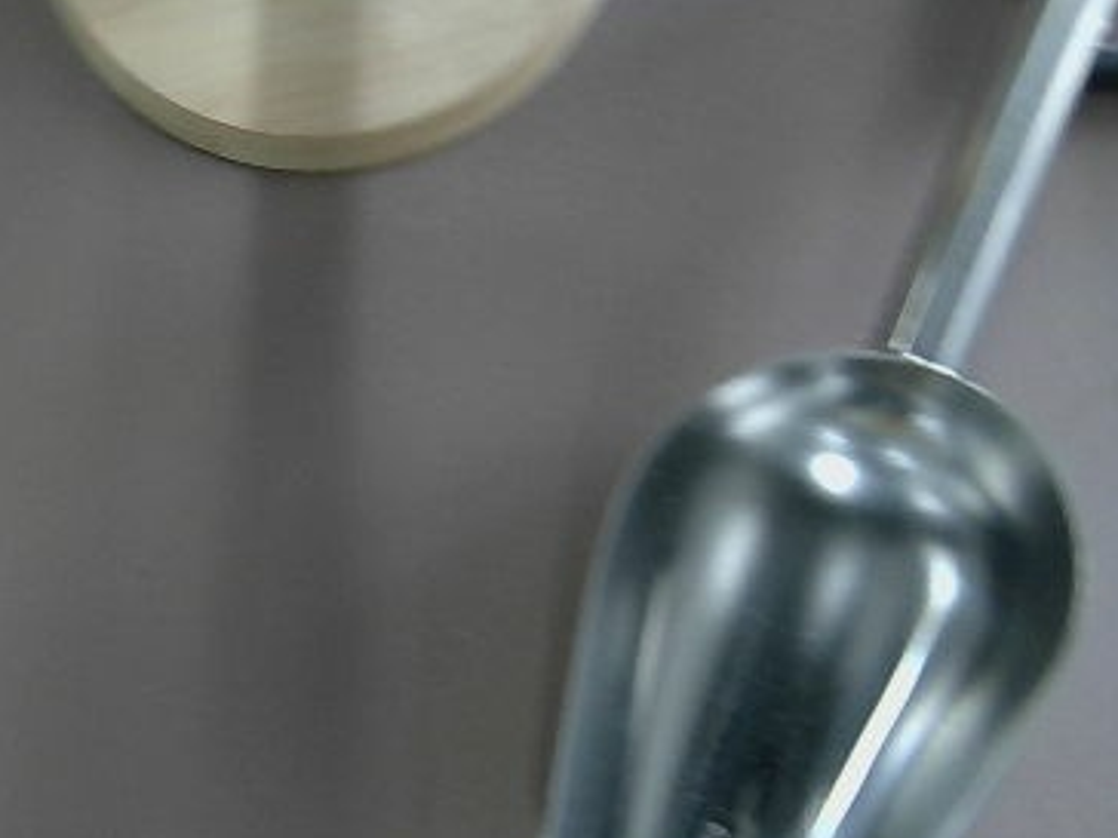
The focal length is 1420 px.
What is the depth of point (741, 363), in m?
0.344
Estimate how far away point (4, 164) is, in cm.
36.2
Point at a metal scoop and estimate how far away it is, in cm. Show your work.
Location: (830, 606)
Edges: (719, 387), (1072, 559)
Size in the image = √((1072 - 719)² + (559 - 387)²) = 393 px
Real size ≈ 8.0 cm
Distance from the camera = focal length × real size / size in the image = 1420 × 8.0 / 393 = 28.9 cm
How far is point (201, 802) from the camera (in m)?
0.337
